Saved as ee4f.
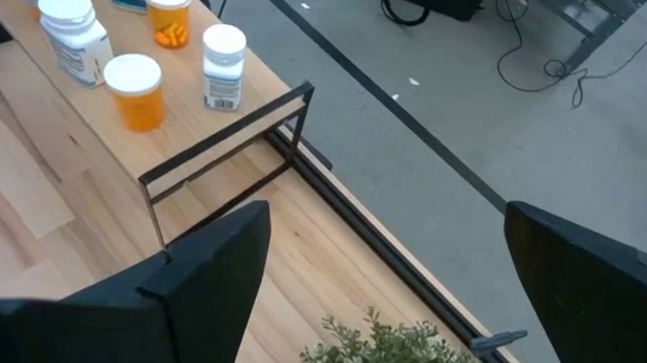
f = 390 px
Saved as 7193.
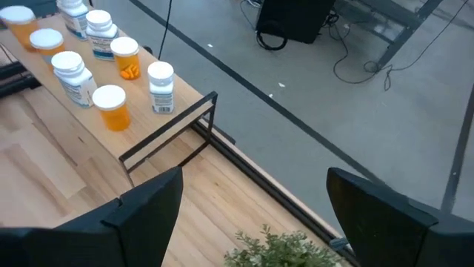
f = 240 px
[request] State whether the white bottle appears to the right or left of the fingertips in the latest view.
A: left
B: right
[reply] A: left
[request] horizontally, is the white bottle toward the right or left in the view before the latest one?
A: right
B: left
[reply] B: left
